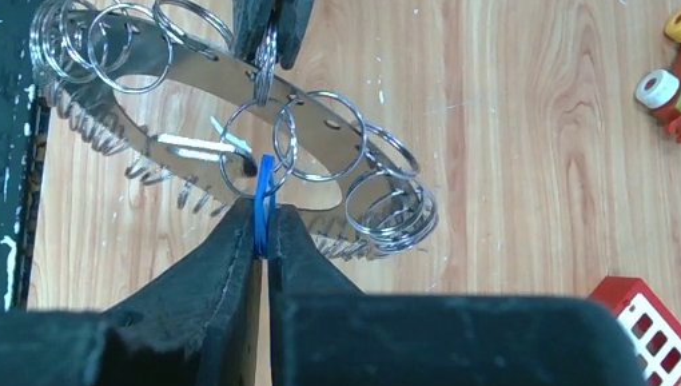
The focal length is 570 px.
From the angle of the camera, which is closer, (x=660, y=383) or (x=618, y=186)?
(x=660, y=383)

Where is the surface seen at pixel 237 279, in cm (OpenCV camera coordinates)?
(-1.7, 1.4, 9.3)

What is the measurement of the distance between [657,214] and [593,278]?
0.074 m

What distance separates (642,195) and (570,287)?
93mm

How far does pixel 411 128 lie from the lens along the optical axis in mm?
394

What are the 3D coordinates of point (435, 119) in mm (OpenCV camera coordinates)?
(65, -51, 400)

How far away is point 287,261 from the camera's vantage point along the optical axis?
0.332 feet

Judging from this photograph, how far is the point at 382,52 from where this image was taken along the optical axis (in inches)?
15.52

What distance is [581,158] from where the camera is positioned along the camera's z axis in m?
0.429

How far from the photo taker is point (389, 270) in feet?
1.245

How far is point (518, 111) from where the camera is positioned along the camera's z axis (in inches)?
16.49

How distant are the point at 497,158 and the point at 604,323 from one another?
0.386m

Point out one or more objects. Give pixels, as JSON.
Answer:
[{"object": "key", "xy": [263, 186]}]

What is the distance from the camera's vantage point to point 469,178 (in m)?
0.402

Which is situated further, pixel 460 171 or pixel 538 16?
pixel 538 16

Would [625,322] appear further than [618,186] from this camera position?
No

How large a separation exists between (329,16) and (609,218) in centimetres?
24.6

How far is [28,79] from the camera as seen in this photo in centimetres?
32.9
